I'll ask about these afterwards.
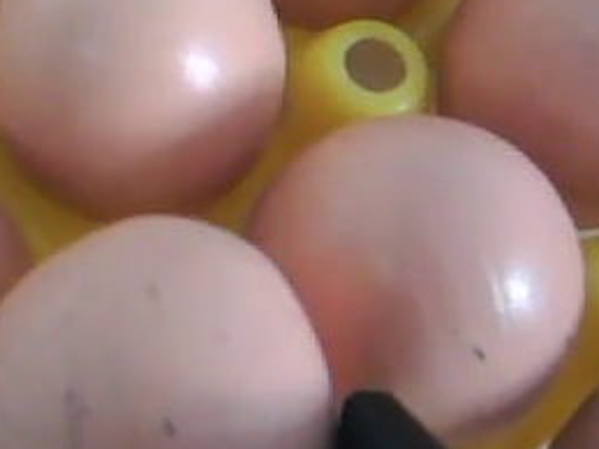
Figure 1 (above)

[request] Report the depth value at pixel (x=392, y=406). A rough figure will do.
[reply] 0.12 metres
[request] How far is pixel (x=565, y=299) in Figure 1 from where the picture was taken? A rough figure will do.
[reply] 0.14 metres
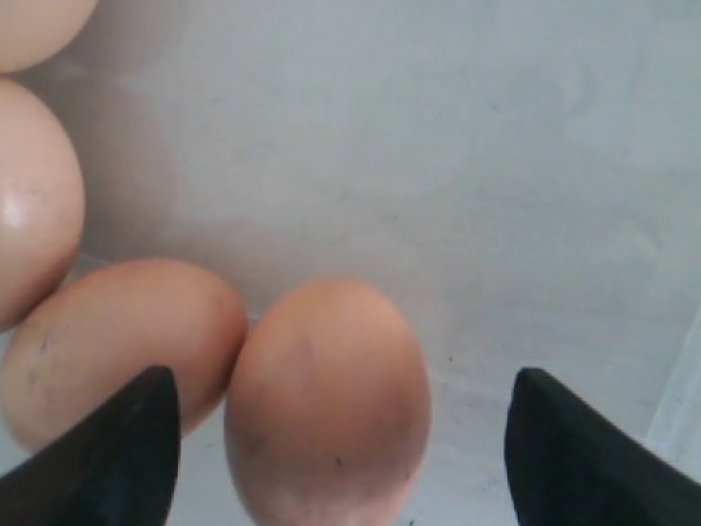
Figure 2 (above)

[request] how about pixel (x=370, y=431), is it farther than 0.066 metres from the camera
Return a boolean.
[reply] True
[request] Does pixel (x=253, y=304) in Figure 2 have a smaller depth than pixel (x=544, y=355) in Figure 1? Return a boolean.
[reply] False
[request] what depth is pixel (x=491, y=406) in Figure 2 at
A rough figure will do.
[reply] 0.16 metres
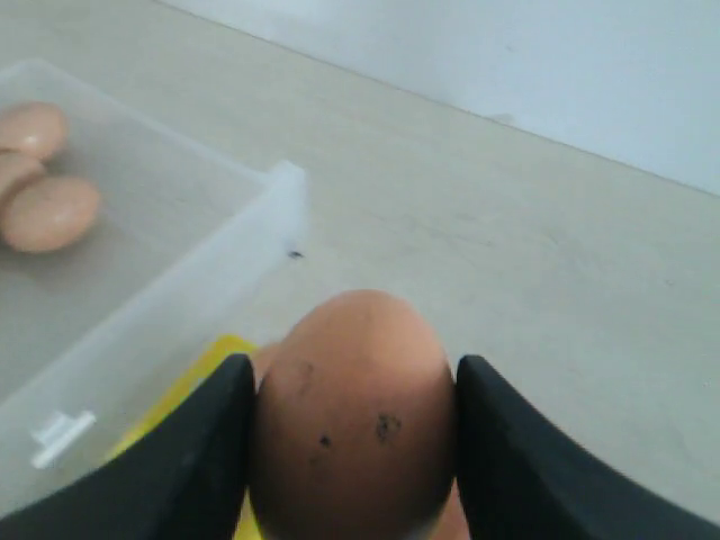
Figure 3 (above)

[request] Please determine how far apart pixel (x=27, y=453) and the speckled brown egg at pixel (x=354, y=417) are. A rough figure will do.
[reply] 0.24 metres
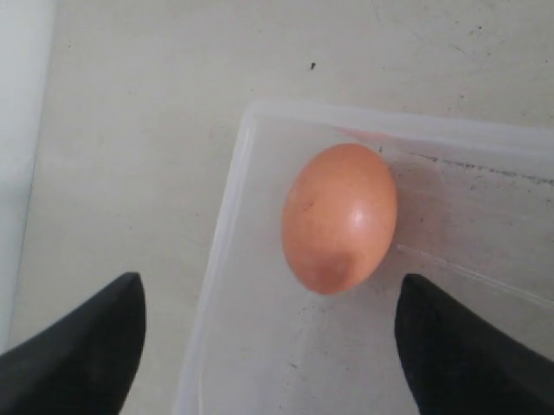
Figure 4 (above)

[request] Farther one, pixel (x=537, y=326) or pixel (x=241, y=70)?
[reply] Pixel (x=241, y=70)
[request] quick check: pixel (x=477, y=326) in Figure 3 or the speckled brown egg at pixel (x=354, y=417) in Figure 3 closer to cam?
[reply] The speckled brown egg at pixel (x=354, y=417) in Figure 3
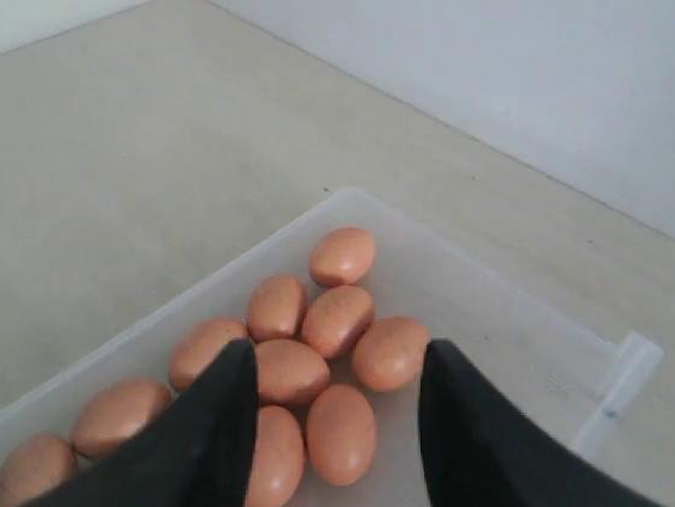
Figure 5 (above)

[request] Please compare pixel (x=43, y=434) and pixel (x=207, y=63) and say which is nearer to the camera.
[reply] Pixel (x=43, y=434)
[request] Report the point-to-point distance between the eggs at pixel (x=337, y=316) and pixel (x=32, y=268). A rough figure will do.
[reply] 0.27 metres
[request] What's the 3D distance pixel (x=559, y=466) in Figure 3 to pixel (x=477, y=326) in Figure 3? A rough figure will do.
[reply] 0.27 metres
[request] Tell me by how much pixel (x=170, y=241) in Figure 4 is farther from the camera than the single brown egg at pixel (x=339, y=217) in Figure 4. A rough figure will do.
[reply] 0.16 metres
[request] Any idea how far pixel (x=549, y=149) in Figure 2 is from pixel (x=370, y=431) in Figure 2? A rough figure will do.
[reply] 0.07 metres
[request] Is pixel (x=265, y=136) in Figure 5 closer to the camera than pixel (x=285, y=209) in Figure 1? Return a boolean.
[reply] False
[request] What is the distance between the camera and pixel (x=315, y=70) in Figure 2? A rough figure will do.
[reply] 0.15 metres
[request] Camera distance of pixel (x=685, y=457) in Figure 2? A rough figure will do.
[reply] 0.15 metres
